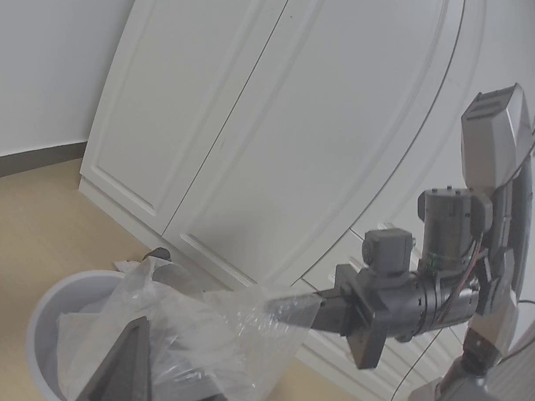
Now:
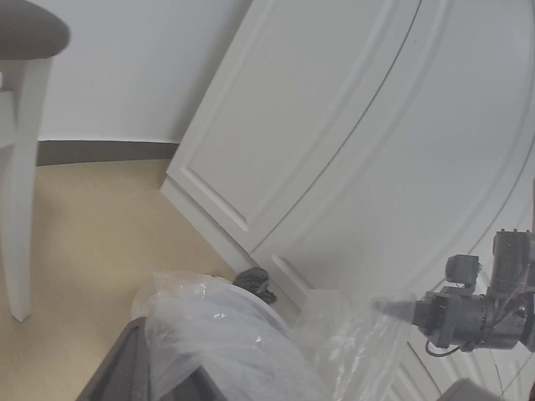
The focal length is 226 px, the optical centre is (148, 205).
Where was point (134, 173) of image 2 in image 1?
[53, 177]
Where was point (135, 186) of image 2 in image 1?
[53, 190]
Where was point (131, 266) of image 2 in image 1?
[53, 266]
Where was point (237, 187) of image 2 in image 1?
[139, 178]
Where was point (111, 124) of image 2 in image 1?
[21, 136]
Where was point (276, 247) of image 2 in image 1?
[181, 226]
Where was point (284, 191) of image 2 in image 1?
[178, 176]
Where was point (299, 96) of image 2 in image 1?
[180, 89]
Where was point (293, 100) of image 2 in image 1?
[175, 92]
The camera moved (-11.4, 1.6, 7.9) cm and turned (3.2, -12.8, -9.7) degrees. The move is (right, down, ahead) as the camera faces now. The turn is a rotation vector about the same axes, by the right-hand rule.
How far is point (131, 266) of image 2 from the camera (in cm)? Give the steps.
Match in image 1: (53, 266)
Lens distortion: too large to triangulate
Depth ≈ 55.1 cm
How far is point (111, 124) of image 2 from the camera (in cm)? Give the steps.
Match in image 1: (21, 136)
Lens distortion: too large to triangulate
Depth ≈ 77.3 cm
